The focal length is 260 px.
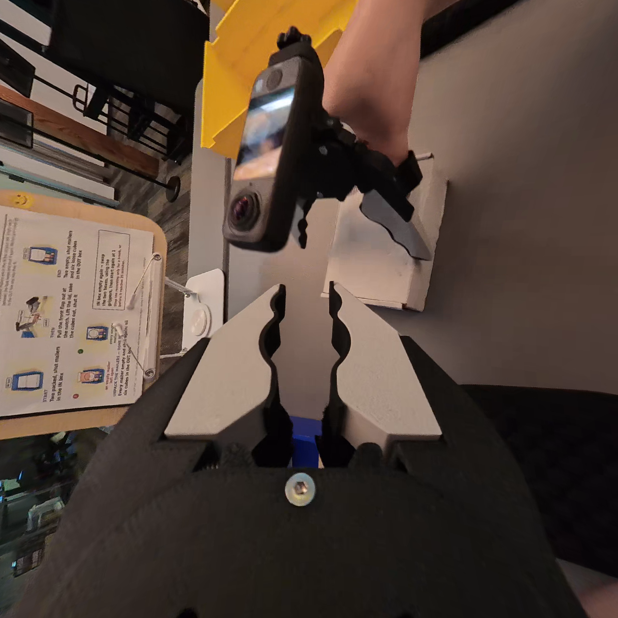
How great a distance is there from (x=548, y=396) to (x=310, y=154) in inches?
10.65

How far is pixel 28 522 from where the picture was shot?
3.240 meters

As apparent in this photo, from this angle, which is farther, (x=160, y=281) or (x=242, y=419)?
(x=160, y=281)

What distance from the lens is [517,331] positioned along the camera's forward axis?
0.242 m

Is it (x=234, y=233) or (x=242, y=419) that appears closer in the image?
(x=242, y=419)

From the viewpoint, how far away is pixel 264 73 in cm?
16.0

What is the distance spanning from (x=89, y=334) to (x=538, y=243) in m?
0.570

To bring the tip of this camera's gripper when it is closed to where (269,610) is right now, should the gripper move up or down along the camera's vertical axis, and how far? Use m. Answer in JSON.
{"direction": "down", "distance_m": 0.058}

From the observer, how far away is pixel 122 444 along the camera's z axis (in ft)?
0.203

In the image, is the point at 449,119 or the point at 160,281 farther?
the point at 160,281

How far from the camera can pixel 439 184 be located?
275 mm

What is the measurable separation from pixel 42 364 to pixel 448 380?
19.73 inches

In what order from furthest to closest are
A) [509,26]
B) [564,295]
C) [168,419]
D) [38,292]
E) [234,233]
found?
[38,292], [509,26], [564,295], [234,233], [168,419]

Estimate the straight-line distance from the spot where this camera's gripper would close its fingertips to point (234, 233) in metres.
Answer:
0.057

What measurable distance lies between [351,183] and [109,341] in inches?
16.69

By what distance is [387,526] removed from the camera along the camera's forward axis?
0.045m

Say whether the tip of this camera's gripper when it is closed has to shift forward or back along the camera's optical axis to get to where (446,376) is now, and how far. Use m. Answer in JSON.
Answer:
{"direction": "back", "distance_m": 0.074}

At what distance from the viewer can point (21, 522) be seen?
10.807ft

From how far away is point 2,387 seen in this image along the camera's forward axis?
0.337 m

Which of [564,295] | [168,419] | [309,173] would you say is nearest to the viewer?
[168,419]

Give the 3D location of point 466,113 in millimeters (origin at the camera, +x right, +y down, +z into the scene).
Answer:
(174, -215, 285)

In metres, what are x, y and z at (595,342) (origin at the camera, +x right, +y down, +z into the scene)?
(0.233, 0.028, 0.210)

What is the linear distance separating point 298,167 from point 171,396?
14.2 centimetres

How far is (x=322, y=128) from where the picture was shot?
0.165 metres

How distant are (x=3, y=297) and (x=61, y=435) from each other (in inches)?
216.04

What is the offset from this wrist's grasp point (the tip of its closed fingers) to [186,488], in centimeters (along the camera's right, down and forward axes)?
(-2.3, 4.9, -10.2)

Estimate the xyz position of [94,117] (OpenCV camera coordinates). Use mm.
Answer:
(-1589, -1415, 1920)
